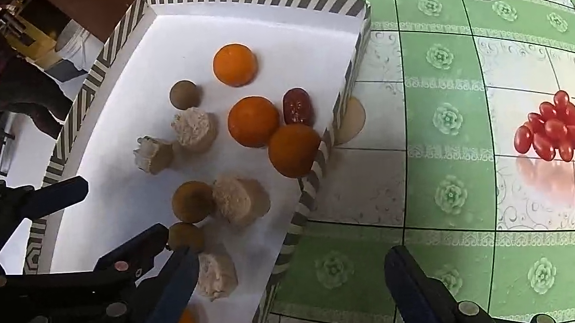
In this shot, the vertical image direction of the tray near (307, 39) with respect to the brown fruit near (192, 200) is up.
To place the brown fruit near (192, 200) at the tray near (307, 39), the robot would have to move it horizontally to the right in the image.
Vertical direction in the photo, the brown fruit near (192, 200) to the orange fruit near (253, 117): up.
